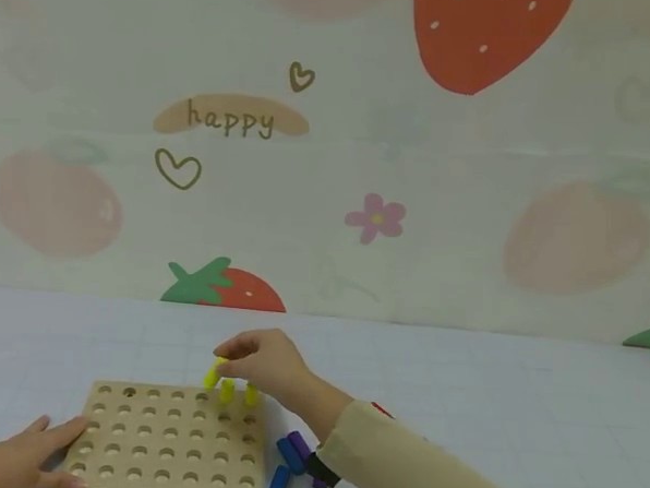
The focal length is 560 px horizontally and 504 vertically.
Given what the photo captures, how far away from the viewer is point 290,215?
673 mm

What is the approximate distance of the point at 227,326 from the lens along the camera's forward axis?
718 millimetres

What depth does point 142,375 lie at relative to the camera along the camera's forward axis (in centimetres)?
61.2

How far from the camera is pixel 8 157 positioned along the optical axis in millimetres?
604

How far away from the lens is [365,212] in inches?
26.76

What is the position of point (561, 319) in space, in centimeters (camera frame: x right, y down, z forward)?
(29.4, 10.9, 76.3)

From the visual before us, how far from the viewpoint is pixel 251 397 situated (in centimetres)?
57.8

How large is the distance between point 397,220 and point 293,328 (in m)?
0.21

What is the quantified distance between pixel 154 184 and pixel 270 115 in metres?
0.16

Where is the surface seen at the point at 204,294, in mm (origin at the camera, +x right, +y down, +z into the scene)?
(-162, 74, 736)

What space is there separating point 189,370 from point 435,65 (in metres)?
0.44

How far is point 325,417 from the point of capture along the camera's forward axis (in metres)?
0.47

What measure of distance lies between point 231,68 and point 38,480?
1.521 ft

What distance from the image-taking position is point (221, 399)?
0.57 m

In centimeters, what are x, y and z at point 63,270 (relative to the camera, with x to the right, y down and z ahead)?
(-34.8, 3.8, 70.3)

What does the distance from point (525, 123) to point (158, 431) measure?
0.51 metres

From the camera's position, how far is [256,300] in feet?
2.44

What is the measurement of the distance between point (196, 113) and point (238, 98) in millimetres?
47
